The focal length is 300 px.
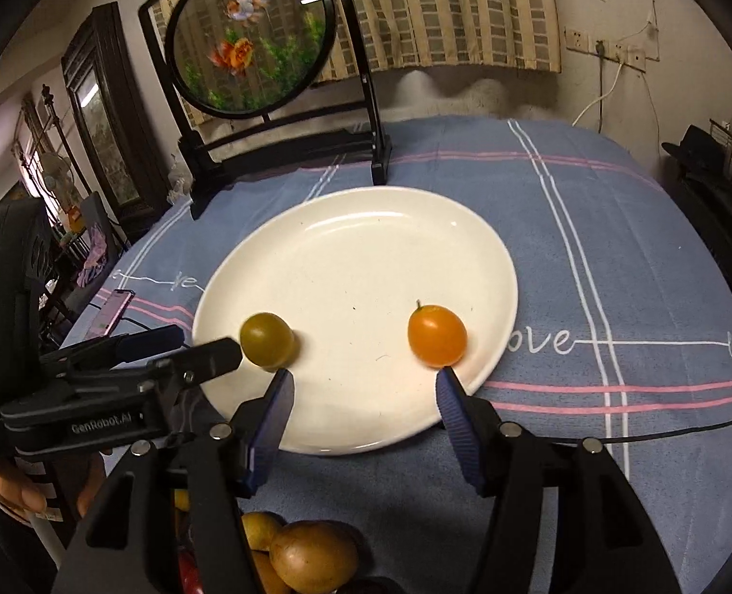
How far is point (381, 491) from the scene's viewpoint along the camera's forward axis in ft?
0.46

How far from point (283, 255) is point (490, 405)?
24.7 centimetres

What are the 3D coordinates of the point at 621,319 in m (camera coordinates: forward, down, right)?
(0.159, 0.016, 0.191)

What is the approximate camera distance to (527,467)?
0.06m

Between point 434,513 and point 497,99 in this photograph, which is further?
point 497,99

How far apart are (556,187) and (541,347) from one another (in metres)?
0.21

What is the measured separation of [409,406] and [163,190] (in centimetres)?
163.7

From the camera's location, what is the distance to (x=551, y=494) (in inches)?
4.34

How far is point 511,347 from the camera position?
0.586 feet

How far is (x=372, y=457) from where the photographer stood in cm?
15.4

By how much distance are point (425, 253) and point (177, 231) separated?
16.90 inches

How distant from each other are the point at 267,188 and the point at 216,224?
0.330 feet

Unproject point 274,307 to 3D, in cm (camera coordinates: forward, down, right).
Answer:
(25.0, 0.9, -8.0)

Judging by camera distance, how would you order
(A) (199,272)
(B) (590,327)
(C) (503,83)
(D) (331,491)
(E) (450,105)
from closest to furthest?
(D) (331,491)
(B) (590,327)
(A) (199,272)
(C) (503,83)
(E) (450,105)

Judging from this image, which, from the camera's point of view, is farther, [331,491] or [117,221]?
[117,221]

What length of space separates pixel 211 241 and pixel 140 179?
1.30m

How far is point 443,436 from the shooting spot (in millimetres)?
152

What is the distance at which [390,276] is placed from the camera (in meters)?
0.24

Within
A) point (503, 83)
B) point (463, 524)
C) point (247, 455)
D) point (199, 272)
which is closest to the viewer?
point (247, 455)

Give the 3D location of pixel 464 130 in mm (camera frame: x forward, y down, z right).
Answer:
(422, -282, 165)

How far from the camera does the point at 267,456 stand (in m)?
0.08

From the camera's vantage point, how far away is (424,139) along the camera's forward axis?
42.8 centimetres

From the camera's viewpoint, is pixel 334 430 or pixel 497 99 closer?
pixel 334 430
